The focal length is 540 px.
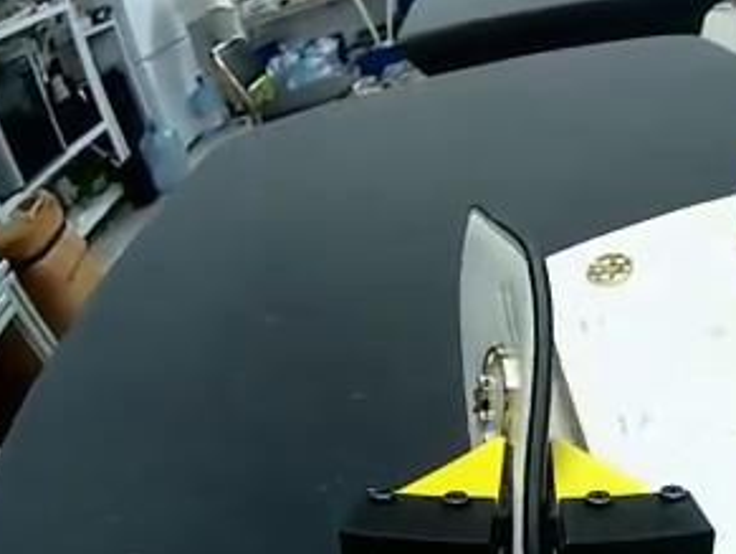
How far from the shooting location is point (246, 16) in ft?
14.462

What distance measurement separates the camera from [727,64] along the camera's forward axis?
1.416ft

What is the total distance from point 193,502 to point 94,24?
4171 mm

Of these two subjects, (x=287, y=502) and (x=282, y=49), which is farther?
(x=282, y=49)

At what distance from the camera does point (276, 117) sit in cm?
153.2

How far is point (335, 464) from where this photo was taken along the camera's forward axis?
0.223 m

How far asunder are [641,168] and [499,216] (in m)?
0.106

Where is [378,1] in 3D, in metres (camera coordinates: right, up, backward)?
(-0.035, 2.335, -4.187)

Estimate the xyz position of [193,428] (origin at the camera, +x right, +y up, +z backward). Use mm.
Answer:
(-99, -80, -273)

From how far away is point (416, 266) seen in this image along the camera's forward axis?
319mm

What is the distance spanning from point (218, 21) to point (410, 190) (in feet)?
15.475

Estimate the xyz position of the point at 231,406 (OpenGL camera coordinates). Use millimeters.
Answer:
(-76, -68, -278)

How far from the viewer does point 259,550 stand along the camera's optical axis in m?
0.200

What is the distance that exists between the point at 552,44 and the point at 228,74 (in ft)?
3.370

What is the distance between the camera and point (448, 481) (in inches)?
3.84

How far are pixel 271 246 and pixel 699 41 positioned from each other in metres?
0.535

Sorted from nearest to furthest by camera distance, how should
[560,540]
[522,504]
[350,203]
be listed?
1. [560,540]
2. [522,504]
3. [350,203]

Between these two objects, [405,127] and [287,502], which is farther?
[405,127]

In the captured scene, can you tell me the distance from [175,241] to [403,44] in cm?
70.0

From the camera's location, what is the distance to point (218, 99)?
13.804 ft

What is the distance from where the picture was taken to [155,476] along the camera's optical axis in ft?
0.834

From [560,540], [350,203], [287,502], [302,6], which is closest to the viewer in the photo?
[560,540]

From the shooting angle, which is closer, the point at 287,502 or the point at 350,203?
the point at 287,502
